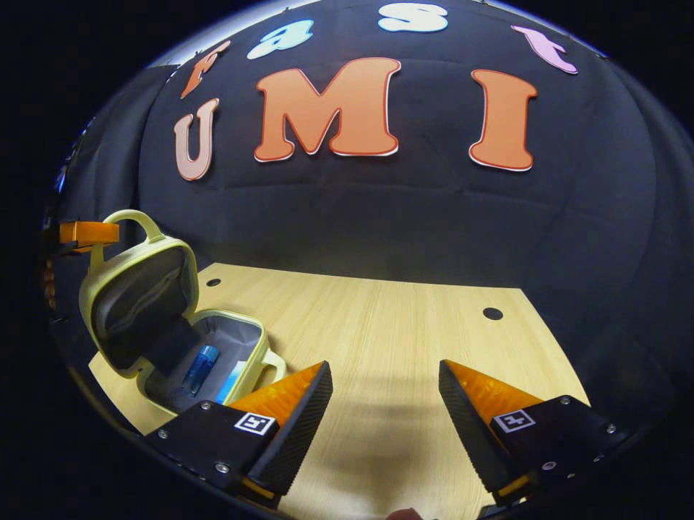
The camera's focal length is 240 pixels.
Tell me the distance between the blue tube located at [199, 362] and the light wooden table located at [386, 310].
43.9 cm.
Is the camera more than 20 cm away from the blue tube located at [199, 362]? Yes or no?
Yes.
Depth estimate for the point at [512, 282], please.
53.9 cm.
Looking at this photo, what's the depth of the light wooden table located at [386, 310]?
53.6 cm.
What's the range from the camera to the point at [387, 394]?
31.5 cm.
